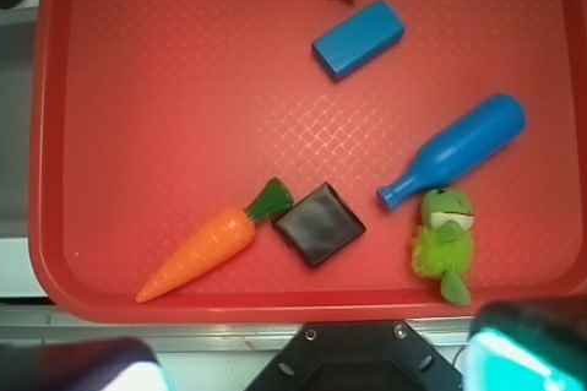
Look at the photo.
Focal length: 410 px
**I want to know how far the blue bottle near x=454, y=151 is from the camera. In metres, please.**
Roughly 0.264 metres.

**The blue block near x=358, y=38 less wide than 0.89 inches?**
no

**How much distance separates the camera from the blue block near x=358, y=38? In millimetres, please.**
Maybe 279 millimetres.

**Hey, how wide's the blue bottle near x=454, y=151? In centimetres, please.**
Roughly 3.3 centimetres.

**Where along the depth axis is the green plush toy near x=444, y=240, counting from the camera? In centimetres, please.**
25.0 centimetres or so.

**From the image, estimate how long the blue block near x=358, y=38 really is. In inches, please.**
Best guess, 2.5 inches.

